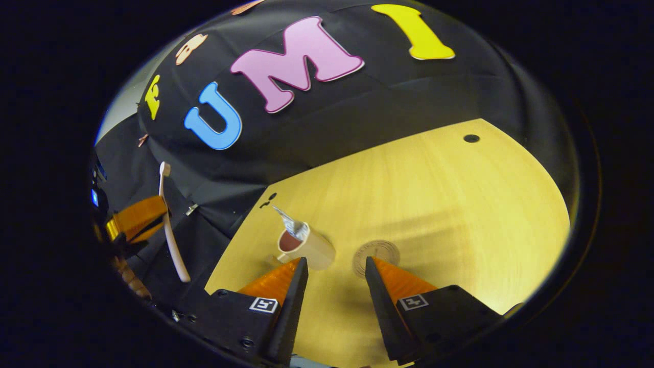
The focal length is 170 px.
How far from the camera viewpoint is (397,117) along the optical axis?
1.527ft

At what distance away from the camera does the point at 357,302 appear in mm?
202

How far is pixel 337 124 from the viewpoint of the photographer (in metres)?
0.53

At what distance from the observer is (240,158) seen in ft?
2.25

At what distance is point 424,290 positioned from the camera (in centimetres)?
7.2

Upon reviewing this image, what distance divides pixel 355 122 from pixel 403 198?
34.2 cm

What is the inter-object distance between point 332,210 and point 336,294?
257 millimetres

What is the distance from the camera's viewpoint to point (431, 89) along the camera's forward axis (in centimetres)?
34.6

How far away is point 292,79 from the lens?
0.40 meters

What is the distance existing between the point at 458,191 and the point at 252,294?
36.5 centimetres

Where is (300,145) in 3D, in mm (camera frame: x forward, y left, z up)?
(625, 110, 192)

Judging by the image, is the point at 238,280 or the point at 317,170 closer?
the point at 238,280

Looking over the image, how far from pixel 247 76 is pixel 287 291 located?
0.64 meters

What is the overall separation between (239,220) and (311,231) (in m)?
0.86

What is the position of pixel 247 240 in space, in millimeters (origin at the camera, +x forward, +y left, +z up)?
(598, 337, -247)

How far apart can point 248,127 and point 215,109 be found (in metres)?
0.18

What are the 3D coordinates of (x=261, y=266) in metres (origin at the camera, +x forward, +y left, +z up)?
(0.422, 0.204, -0.269)

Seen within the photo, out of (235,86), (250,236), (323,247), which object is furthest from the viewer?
(250,236)

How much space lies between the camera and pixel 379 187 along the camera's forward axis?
1.348 ft

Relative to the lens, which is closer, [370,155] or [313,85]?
[313,85]

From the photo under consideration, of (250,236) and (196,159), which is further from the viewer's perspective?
(196,159)

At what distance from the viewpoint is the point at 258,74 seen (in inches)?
14.82

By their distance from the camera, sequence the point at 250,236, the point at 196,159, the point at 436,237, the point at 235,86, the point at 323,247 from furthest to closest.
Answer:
the point at 196,159 → the point at 250,236 → the point at 235,86 → the point at 323,247 → the point at 436,237
